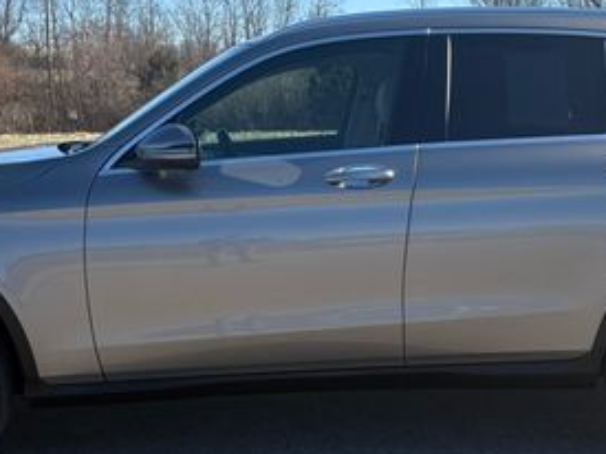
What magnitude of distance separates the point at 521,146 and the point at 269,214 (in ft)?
3.48

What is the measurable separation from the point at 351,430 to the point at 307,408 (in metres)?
0.41

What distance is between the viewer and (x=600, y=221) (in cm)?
423

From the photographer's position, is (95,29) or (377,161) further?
(95,29)

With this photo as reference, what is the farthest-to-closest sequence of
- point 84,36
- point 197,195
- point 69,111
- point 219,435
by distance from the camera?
point 84,36 → point 69,111 → point 219,435 → point 197,195

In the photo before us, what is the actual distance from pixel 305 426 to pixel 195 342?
107cm

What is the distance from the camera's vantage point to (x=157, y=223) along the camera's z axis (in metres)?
4.13

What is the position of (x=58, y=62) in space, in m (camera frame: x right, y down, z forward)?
(-11.28, -7.57, 49.20)

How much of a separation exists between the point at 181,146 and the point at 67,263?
2.10 feet

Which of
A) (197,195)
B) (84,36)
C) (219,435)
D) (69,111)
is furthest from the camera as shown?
(84,36)

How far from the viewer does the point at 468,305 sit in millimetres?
4259

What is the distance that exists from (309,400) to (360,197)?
1.65 m

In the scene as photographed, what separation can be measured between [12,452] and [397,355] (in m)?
1.82

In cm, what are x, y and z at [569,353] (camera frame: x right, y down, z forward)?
(111, 53, 436)

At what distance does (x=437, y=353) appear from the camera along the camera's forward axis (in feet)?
14.2

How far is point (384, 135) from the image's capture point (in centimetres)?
430

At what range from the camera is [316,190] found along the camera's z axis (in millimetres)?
4157

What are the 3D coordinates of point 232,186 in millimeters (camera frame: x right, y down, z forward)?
(-275, -159, 4148)

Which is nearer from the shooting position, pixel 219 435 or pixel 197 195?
pixel 197 195

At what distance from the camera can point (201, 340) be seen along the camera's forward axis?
4201 mm

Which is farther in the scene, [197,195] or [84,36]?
[84,36]

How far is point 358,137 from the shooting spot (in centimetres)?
430

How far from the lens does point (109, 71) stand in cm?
4763
